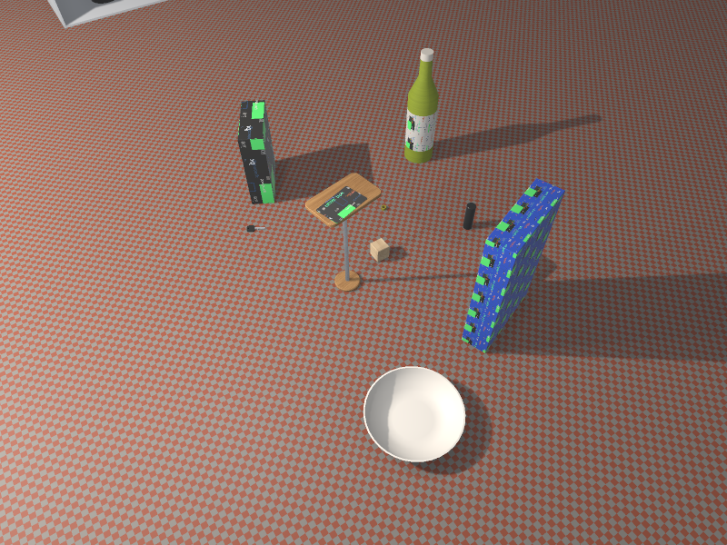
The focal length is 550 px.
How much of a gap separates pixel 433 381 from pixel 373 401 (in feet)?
0.41

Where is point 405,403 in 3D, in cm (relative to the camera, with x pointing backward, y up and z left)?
(-104.7, -25.0, -8.0)

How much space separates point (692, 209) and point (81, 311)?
1.47 meters

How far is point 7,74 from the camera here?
1.78 meters

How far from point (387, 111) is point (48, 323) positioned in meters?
1.06

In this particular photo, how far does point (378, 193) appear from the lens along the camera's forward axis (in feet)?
3.42

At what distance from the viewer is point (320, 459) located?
0.99m

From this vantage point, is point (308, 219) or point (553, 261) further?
point (308, 219)

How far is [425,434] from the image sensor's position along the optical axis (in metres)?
1.01

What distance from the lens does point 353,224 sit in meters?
1.35

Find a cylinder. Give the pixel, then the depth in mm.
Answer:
(469, 215), 1297 mm

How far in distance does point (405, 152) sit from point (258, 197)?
1.371ft

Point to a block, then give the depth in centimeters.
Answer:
[379, 250], 124.6 centimeters

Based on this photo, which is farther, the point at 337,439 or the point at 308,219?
the point at 308,219

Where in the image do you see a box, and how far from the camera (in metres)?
(257, 151), 1.267 metres

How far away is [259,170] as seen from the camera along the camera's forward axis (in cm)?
131.1

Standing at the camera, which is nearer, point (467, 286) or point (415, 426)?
point (415, 426)

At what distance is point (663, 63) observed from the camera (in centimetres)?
179.5

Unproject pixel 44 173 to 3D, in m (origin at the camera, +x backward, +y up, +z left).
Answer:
(-1.473, 0.264, 0.853)

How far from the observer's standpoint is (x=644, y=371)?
3.579 feet
